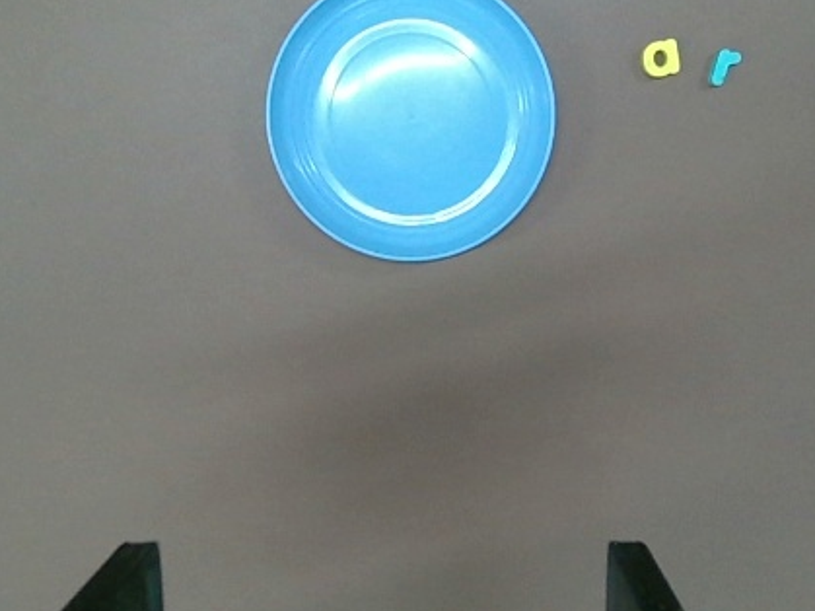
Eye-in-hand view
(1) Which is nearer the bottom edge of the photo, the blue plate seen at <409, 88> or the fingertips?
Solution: The fingertips
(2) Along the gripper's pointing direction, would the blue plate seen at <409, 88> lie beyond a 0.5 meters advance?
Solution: No
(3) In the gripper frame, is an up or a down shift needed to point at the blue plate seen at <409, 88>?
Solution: Up
